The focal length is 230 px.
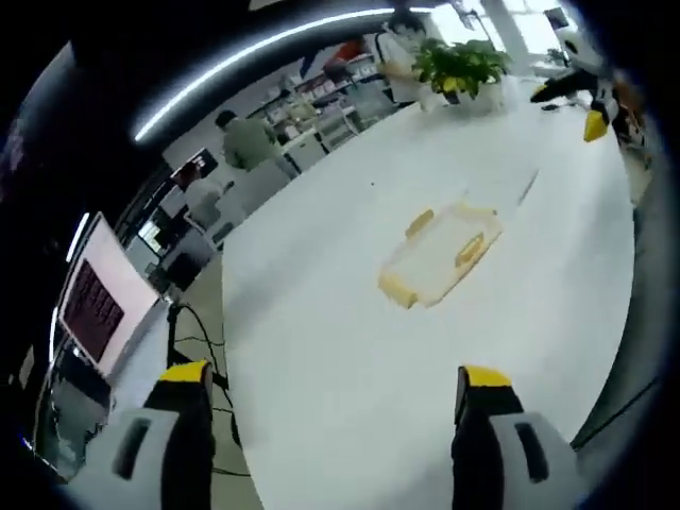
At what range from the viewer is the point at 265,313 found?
0.421m

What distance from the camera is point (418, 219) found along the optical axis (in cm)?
31.0

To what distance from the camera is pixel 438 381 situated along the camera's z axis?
186mm

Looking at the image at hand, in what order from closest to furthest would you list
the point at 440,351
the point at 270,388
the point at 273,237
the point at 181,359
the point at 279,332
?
the point at 440,351
the point at 270,388
the point at 279,332
the point at 181,359
the point at 273,237

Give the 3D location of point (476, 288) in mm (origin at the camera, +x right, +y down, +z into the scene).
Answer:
(166, 29, 228)

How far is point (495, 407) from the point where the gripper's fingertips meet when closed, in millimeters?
94

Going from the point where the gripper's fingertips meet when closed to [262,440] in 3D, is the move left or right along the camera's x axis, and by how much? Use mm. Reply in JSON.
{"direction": "left", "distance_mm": 100}

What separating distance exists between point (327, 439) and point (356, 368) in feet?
0.316

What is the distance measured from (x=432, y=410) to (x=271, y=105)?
19.738 feet

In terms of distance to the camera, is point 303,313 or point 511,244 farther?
point 303,313

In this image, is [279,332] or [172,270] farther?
[172,270]

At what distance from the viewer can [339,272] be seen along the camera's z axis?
383 millimetres

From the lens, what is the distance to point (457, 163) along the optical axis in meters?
0.412

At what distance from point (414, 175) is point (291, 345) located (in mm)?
435

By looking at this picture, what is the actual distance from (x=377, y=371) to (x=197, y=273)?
5.194 metres

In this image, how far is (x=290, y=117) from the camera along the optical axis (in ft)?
12.678

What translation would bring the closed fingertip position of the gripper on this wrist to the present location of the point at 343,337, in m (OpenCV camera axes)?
(0.012, 0.048, 0.166)

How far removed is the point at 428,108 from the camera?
2.643ft

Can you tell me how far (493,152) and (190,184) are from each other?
8.806 feet

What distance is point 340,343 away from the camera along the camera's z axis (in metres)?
0.285

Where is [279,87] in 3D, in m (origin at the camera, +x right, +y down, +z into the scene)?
(-1.397, -4.367, 4.162)

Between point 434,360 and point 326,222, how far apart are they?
15.94 inches

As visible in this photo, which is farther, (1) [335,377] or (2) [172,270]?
(2) [172,270]

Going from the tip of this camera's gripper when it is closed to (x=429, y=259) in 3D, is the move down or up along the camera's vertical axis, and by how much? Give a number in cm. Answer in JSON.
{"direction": "up", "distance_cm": 5.6}

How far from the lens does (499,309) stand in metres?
0.194

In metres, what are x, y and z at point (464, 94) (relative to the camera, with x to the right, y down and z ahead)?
(0.476, -0.629, 0.545)

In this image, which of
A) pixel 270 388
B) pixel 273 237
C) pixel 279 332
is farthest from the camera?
pixel 273 237
